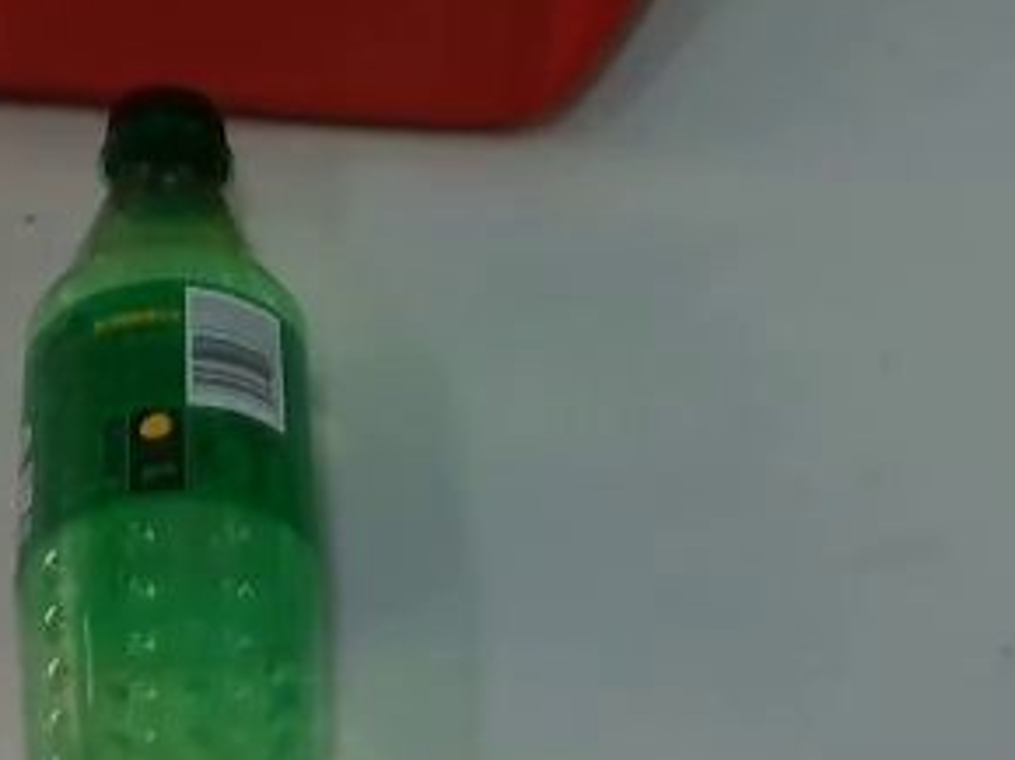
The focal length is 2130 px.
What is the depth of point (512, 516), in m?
0.492
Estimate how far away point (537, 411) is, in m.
0.512
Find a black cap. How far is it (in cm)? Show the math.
Position in the image: (169, 131)
Edges: (107, 133), (226, 137)
Size in pixels = √((226 - 107)² + (137 - 133)²) = 119 px
Real size ≈ 2.8 cm
Distance from the camera = focal length · real size / size in pixels = 2130 · 2.8 / 119 = 50.1 cm
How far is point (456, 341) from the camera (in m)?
0.527
